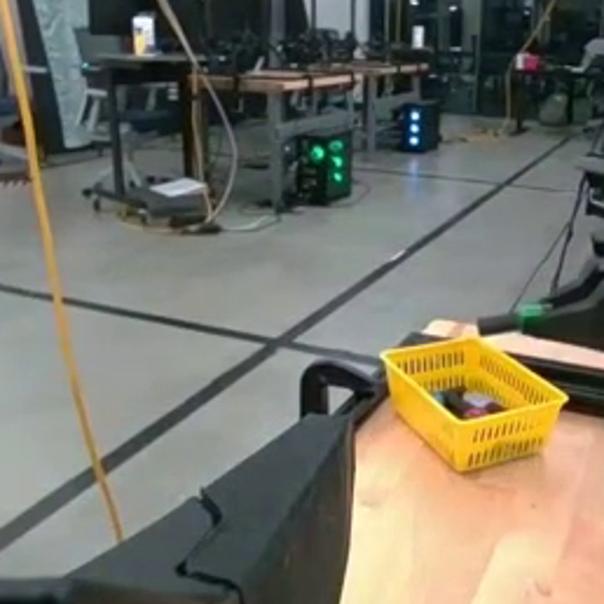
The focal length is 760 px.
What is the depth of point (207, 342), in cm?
297.7
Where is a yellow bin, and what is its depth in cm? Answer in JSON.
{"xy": [448, 366], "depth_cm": 75.8}
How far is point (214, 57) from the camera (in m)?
4.640
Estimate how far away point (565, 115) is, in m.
6.622
